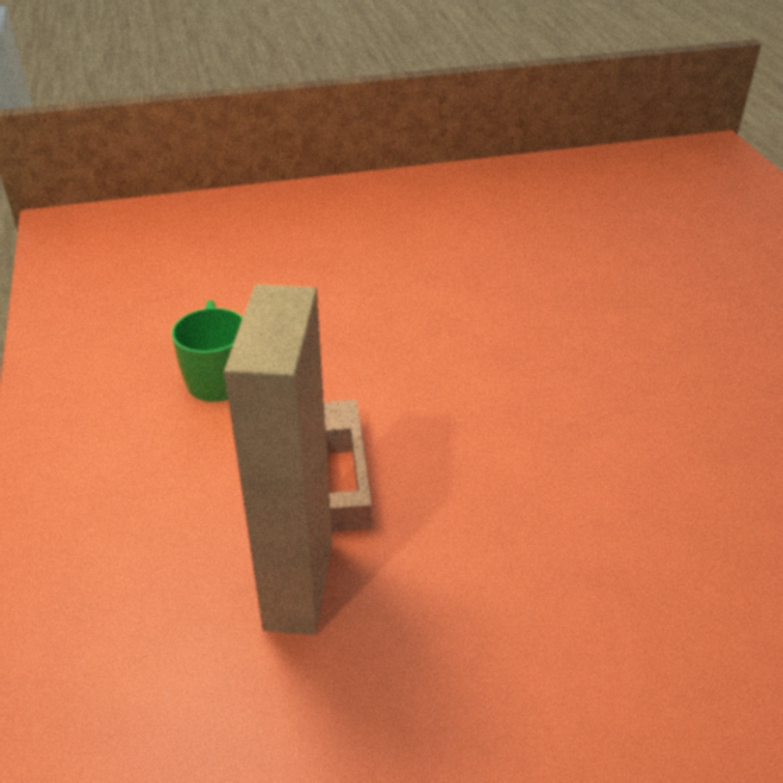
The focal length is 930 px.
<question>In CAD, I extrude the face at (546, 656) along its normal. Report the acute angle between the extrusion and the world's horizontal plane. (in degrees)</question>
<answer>90 degrees</answer>
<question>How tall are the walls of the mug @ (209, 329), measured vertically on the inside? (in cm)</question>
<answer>5.9 cm</answer>
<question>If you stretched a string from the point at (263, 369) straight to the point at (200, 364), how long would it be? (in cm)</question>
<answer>34.0 cm</answer>
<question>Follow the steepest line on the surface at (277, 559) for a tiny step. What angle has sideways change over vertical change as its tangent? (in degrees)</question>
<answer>0 degrees</answer>
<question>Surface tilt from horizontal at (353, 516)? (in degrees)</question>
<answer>90 degrees</answer>
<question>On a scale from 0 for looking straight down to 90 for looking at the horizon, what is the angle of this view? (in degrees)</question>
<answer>50 degrees</answer>
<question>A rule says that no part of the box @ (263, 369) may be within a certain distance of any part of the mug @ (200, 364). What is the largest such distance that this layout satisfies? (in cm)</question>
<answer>18.2 cm</answer>
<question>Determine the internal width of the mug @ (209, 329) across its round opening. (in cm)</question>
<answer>6.6 cm</answer>
